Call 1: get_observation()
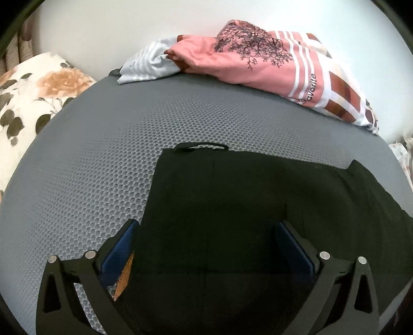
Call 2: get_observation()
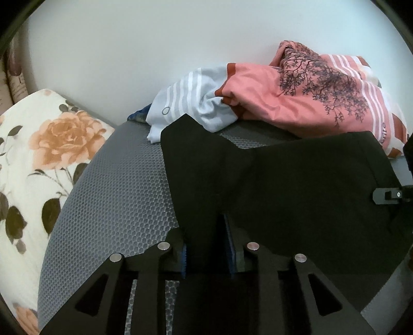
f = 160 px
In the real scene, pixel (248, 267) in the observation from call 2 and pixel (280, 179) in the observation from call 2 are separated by 0.111 m, point to point.
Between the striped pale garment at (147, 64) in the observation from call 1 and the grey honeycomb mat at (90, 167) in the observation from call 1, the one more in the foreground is the grey honeycomb mat.
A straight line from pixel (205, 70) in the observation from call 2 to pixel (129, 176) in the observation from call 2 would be 0.211 m long.
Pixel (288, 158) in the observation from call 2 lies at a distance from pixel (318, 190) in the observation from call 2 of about 0.051 m.
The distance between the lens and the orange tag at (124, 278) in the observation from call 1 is 0.081 m.
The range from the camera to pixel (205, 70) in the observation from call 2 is 0.230 m.
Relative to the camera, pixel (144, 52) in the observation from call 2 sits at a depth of 0.259 m.
